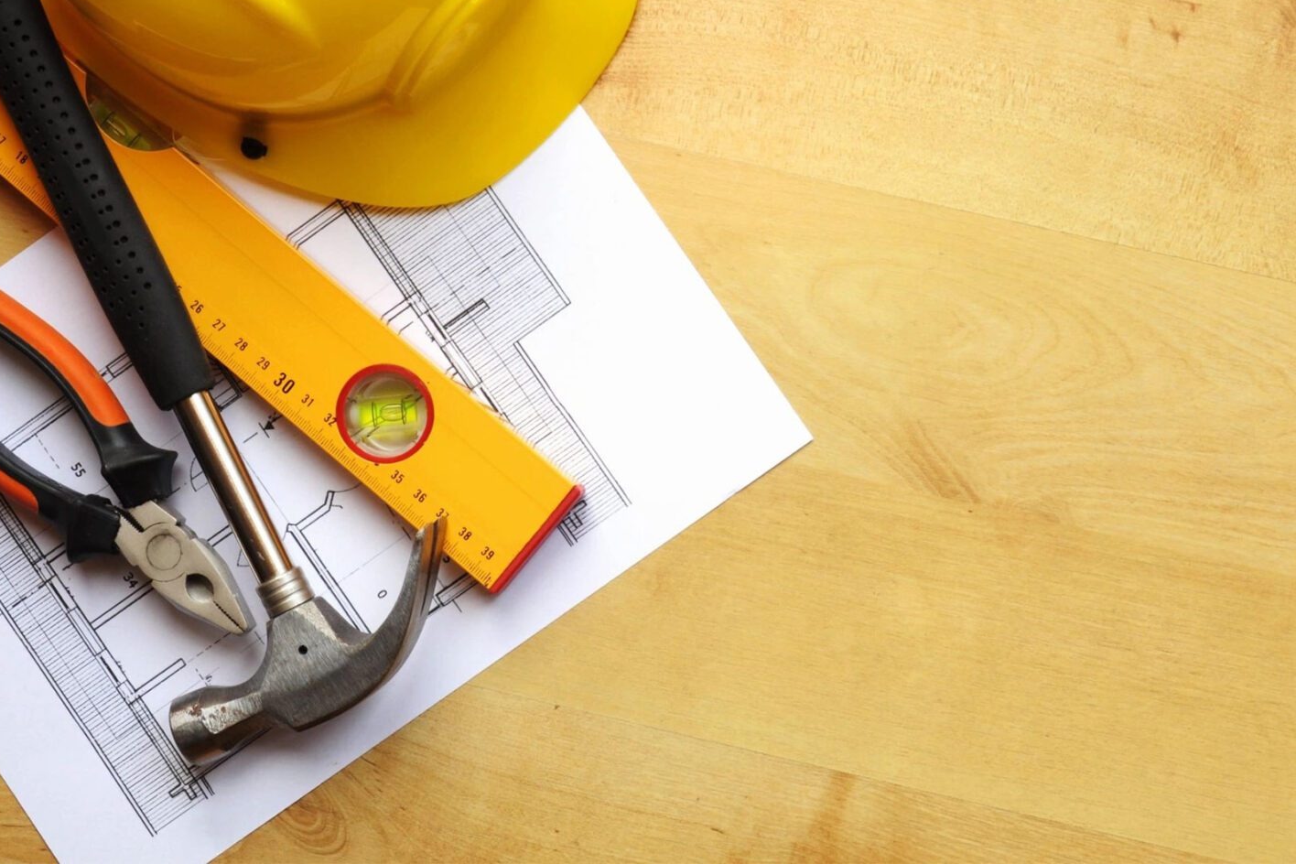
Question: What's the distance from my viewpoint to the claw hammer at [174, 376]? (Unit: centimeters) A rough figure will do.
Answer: ~47 centimeters

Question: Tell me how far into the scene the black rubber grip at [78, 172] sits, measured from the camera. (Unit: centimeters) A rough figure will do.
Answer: ~47 centimeters

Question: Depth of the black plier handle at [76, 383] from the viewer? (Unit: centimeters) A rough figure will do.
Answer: ~48 centimeters

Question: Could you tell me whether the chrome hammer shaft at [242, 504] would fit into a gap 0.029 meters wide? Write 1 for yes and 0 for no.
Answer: 1

